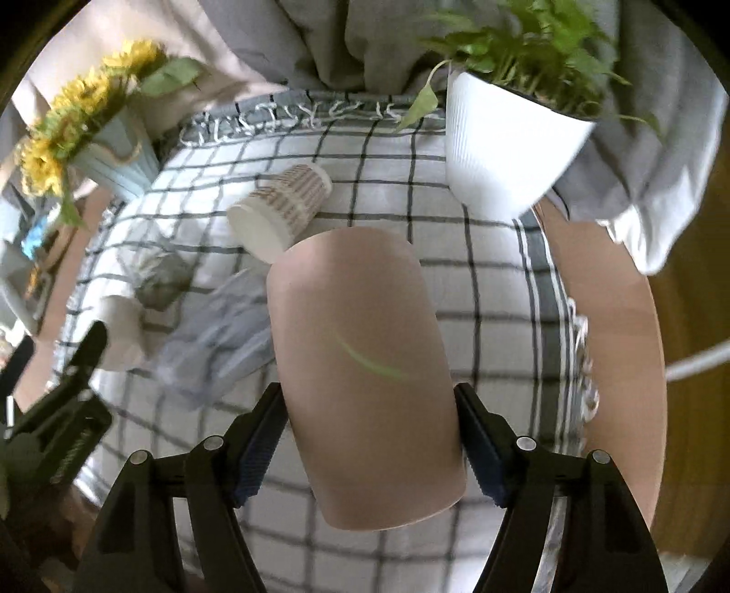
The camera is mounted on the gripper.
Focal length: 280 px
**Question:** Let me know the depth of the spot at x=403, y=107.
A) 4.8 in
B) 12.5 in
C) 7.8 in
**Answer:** B

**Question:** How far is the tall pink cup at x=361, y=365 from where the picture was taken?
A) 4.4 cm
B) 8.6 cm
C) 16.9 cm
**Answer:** B

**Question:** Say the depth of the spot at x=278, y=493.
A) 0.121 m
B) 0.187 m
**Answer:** B

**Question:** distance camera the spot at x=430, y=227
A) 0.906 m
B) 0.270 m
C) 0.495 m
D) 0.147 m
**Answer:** B

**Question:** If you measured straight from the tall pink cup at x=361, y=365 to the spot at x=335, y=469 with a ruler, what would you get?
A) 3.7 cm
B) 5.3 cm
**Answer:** A

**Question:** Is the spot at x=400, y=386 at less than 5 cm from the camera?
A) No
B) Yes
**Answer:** A

